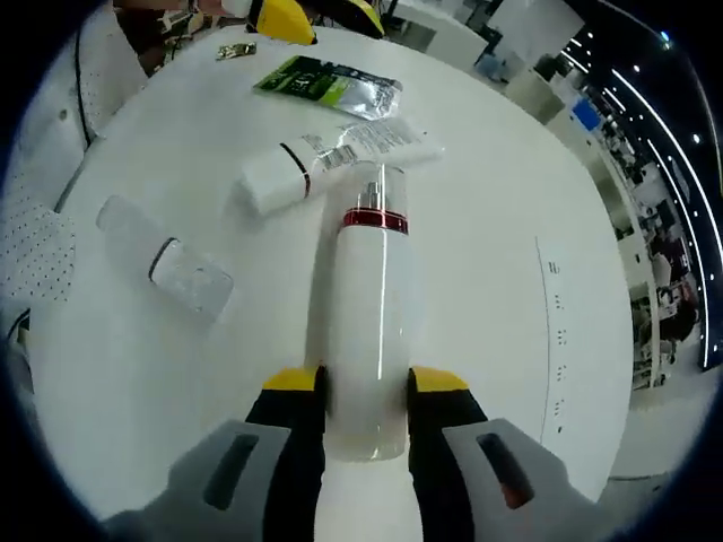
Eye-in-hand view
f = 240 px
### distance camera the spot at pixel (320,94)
0.206 meters

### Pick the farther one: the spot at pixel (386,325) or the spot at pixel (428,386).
The spot at pixel (386,325)

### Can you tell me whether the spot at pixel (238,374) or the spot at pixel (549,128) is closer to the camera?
The spot at pixel (238,374)

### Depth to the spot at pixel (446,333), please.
0.163 meters

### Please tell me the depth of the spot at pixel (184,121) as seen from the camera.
0.156 meters

